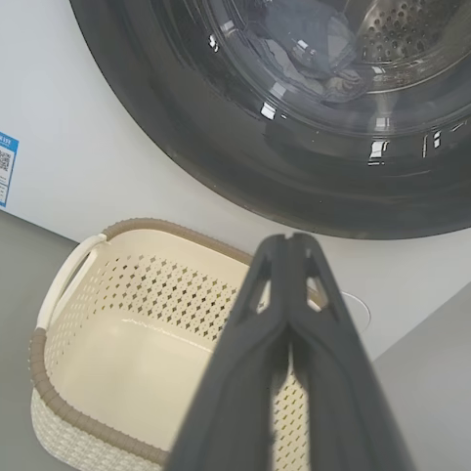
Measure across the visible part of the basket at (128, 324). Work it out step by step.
True span ≈ 24.5 cm
Edge pixels: (69, 464), (172, 224)
Apparent span = sqrt((172 - 69)^2 + (464 - 224)^2) = 261 px
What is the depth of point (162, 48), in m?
0.404
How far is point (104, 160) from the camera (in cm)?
51.3
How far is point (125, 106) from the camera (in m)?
0.431
